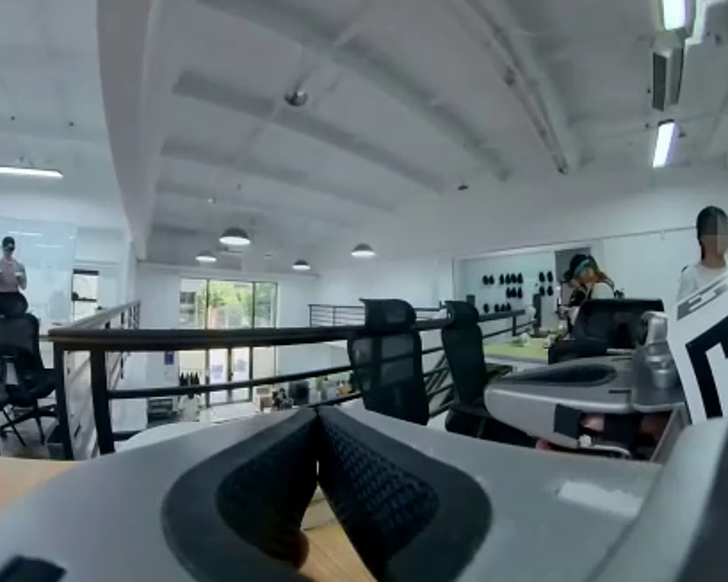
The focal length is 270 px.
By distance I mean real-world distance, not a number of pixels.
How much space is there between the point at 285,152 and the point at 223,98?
60.52 inches

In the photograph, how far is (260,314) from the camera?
6360 mm

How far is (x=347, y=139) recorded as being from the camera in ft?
12.800

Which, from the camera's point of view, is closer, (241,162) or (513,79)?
(513,79)

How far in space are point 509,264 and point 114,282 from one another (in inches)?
326.87

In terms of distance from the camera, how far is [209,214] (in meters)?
5.580

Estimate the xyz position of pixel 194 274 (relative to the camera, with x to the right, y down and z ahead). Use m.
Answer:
(-3.962, -0.338, 5.528)

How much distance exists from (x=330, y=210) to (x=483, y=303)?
13.987 ft

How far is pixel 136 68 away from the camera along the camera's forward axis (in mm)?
693

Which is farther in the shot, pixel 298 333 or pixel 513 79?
pixel 513 79

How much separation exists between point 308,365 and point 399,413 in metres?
6.346

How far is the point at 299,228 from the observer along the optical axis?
667.8 centimetres

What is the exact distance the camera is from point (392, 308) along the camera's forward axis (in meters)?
1.365

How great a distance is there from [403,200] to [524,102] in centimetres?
390.1

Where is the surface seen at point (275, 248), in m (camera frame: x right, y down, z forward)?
(-2.211, -1.065, 6.370)

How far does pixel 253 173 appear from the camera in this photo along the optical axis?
4346mm

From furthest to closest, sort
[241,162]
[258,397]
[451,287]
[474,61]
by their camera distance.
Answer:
[258,397] > [451,287] > [241,162] > [474,61]

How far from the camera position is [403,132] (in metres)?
3.750

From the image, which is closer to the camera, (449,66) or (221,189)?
(449,66)

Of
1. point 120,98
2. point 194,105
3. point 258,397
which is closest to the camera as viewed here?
point 120,98

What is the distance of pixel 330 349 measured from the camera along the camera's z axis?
7.152 meters

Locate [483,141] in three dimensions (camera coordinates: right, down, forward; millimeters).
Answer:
(1982, -2345, 3852)

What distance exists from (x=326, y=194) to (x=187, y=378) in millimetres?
6391
